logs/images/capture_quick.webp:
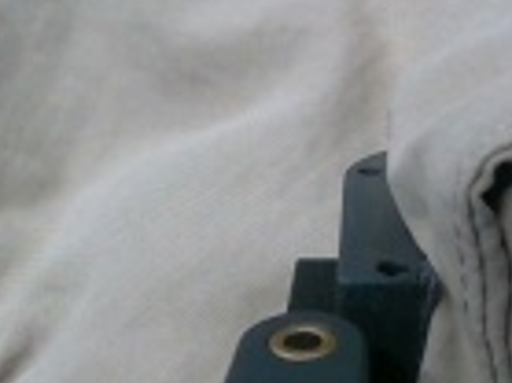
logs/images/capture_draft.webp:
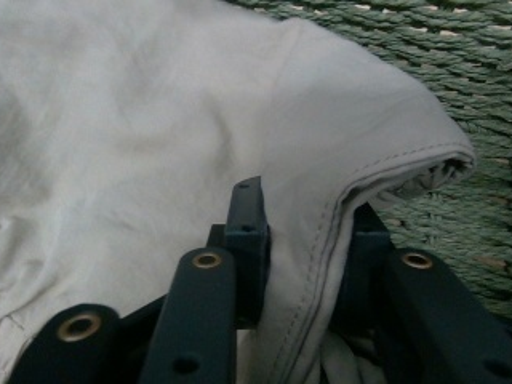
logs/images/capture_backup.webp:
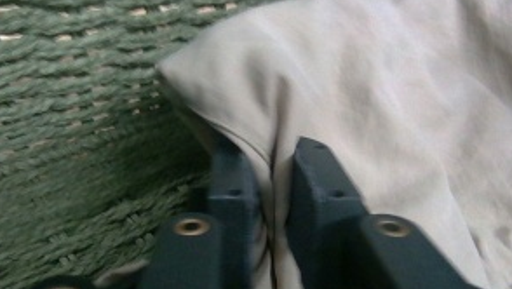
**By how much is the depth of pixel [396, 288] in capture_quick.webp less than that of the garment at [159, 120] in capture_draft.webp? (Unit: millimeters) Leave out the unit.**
50

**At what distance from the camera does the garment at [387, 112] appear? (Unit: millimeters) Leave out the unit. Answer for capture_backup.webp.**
166

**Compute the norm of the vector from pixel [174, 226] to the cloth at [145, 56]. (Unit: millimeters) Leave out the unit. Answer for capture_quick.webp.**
37

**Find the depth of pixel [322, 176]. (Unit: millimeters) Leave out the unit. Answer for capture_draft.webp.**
76

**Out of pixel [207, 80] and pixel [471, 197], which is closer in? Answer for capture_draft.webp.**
pixel [207, 80]

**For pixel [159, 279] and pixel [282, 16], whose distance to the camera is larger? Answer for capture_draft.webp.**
pixel [282, 16]

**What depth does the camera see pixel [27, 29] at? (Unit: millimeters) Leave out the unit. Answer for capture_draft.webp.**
134

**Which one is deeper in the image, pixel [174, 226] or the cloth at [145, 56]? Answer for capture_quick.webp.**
cloth at [145, 56]

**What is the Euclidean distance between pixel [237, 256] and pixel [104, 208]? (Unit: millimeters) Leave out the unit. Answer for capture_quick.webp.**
27

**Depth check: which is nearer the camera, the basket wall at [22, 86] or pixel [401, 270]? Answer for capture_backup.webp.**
pixel [401, 270]

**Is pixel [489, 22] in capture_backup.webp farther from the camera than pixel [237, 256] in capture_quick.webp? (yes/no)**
yes

